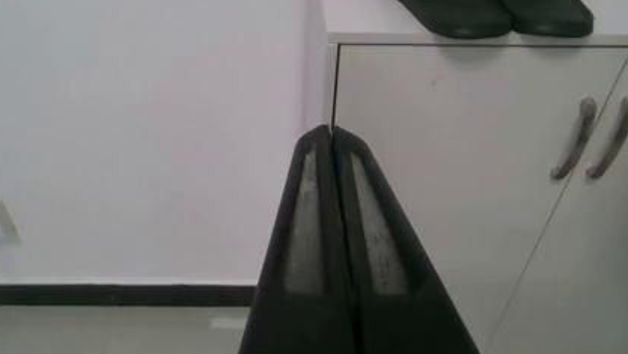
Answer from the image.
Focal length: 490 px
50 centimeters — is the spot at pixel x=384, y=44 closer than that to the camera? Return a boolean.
true
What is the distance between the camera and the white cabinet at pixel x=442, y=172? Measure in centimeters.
45.6 centimeters
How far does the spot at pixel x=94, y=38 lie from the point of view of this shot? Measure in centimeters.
61.7 centimeters
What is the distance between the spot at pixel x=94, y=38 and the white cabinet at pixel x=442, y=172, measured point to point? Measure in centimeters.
46.8 centimeters
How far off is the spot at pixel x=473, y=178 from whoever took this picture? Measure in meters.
0.465 meters
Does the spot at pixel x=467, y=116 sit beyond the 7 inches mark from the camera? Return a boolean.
true
